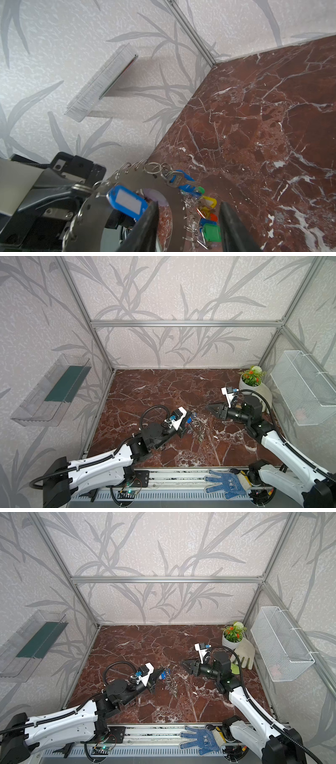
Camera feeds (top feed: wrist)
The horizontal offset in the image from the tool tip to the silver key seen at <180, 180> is 6 millimeters to the left.
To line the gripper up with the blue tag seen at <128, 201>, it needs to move 53 millimeters to the left.
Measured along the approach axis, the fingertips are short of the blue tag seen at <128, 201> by 28 millimeters.
